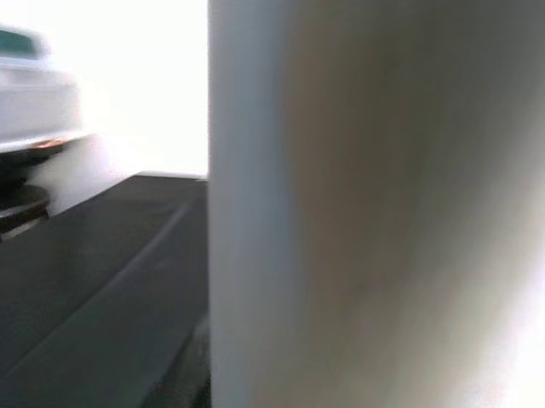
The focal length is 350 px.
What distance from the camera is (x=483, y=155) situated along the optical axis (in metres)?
0.063

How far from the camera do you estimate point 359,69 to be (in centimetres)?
6.3

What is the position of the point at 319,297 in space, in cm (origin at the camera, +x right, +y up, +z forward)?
(1.0, -2.0, 7.3)

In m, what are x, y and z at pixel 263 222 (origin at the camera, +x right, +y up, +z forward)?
(-0.002, -0.005, 0.075)

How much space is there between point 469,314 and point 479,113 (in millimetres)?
40

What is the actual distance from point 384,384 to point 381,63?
0.068 meters

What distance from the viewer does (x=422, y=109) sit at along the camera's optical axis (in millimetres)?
65

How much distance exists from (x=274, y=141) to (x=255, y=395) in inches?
2.50

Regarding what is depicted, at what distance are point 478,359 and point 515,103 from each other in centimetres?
5.4

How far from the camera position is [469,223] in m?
0.065

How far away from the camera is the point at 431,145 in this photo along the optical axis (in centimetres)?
6.6

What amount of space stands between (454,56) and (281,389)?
0.273 ft

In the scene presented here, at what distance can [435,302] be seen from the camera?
6.9 cm

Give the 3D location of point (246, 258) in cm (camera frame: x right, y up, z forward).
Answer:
(-0.6, -1.3, 7.9)

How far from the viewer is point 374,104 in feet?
0.213

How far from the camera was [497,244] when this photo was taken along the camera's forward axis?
0.066m

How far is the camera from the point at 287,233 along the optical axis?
2.87 inches
